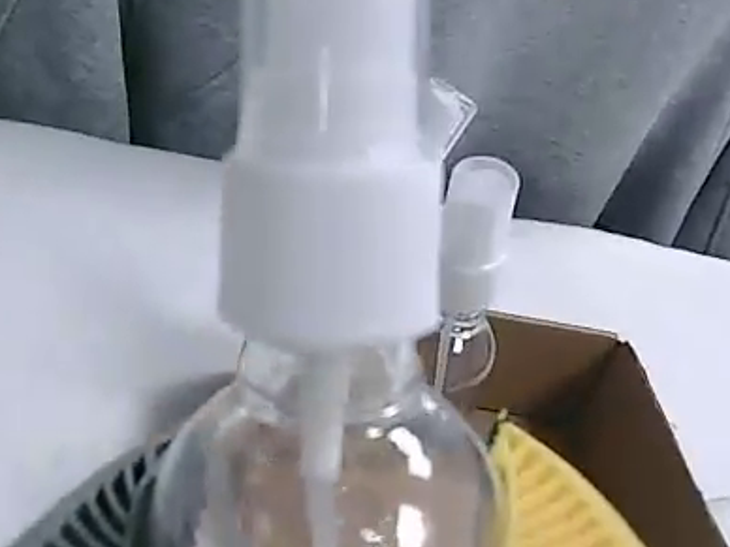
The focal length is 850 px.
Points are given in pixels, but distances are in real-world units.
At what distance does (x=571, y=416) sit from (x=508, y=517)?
0.932 ft

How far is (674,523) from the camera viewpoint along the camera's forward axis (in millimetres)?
315

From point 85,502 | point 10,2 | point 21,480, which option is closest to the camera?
point 85,502

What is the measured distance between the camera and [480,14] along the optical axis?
0.465 metres

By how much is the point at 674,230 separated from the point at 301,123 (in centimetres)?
53.7

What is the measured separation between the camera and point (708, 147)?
54.2 centimetres

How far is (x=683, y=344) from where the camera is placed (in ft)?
1.479

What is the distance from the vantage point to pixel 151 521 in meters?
0.099

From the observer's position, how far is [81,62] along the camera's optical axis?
48.1 centimetres

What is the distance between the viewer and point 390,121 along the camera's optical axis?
83 millimetres

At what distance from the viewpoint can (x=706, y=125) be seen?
532mm

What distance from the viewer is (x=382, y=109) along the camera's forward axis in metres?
0.082

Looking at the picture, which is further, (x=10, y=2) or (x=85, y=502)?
(x=10, y=2)

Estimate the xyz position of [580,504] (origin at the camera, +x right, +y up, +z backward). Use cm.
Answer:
(2.6, -2.8, -10.4)

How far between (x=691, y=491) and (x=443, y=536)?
247 mm

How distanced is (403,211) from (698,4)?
0.454 m

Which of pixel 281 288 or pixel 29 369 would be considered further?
pixel 29 369

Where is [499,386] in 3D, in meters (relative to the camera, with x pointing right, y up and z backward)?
(0.057, -0.048, -0.369)

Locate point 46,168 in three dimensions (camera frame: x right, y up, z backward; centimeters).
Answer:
(-16.9, 5.6, -44.1)

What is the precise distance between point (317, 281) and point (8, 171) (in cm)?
39.5

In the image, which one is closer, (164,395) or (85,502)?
(85,502)

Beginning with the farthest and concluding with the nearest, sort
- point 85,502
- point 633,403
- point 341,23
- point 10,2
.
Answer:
point 10,2
point 633,403
point 85,502
point 341,23

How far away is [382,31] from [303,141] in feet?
0.042
